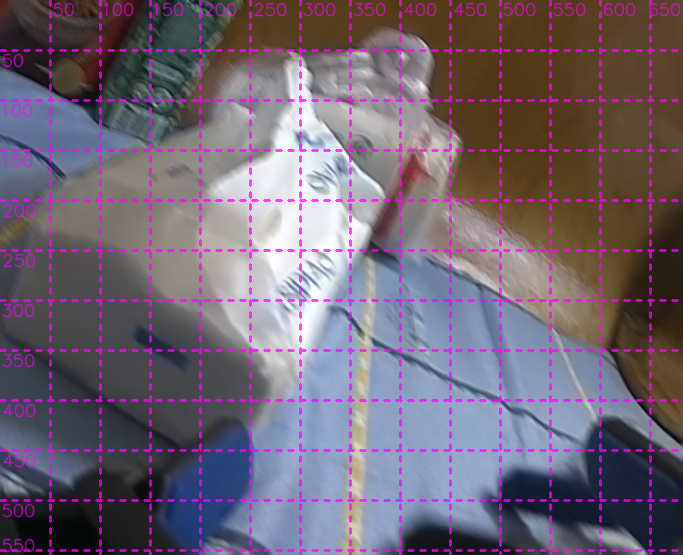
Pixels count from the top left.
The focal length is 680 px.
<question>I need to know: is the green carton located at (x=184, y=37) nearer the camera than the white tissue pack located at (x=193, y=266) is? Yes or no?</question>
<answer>no</answer>
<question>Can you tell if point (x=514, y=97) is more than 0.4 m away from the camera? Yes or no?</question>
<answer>yes</answer>
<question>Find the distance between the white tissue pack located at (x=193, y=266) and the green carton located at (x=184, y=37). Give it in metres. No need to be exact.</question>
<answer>roughly 0.24 m</answer>
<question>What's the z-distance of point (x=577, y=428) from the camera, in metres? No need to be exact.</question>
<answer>roughly 0.36 m</answer>
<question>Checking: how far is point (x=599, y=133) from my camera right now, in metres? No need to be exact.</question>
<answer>roughly 0.52 m</answer>
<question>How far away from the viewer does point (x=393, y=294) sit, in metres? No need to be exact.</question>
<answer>roughly 0.39 m</answer>
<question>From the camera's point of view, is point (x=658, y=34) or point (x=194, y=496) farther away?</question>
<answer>point (x=658, y=34)</answer>
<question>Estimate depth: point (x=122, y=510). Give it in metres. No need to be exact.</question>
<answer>roughly 0.09 m</answer>
